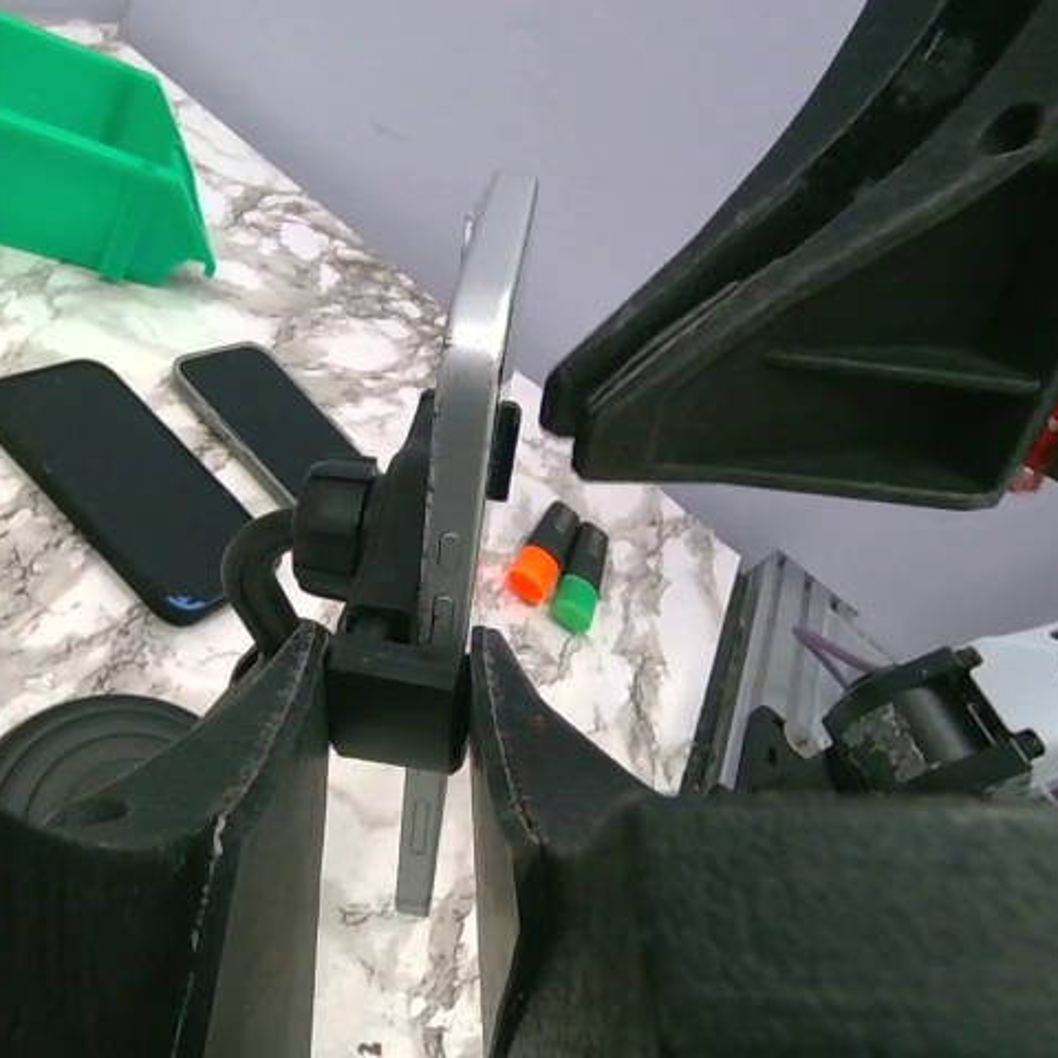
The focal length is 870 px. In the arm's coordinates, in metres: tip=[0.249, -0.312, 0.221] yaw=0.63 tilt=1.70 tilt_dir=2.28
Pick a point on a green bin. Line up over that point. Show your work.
Green bin: at (40, 144)
Where the gripper would land: (86, 1031)
Offset right in the image ≈ -0.160 m
Offset up in the image ≈ 0.366 m
Image right, in the arm's axes = (cos(yaw), sin(yaw)) = (cos(0.63), sin(0.63)) = (0.808, 0.589)
Image up, in the arm's axes = (-sin(yaw), cos(yaw)) = (-0.589, 0.808)
Move = offset right × image right + offset up × image up = -0.160 × (0.808, 0.589) + 0.366 × (-0.589, 0.808) = (-0.345, 0.201) m
Target = tip + move = (0.249, -0.312) + (-0.345, 0.201) = (-0.096, -0.111) m
Length of the move = √((-0.345)² + 0.201²) = 0.399 m
Lined up to begin with (within 0.02 m)? 0.399 ≥ 0.02, so no
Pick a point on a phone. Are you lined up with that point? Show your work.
Phone: at (142, 501)
Where the gripper would land: (86, 1031)
Offset right in the image ≈ -0.045 m (measured parallel to the ground, though from here the point appears right of the landing spot)
Offset up in the image ≈ 0.215 m
Image right, in the arm's axes = (cos(yaw), sin(yaw)) = (cos(0.63), sin(0.63)) = (0.808, 0.589)
Image up, in the arm's axes = (-sin(yaw), cos(yaw)) = (-0.589, 0.808)
Move = offset right × image right + offset up × image up = -0.045 × (0.808, 0.589) + 0.215 × (-0.589, 0.808) = (-0.163, 0.147) m
Target = tip + move = (0.249, -0.312) + (-0.163, 0.147) = (0.086, -0.165) m
Length of the move = √((-0.163)² + 0.147²) = 0.219 m
Lined up (within 0.02 m)? 0.219 ≥ 0.02, so no
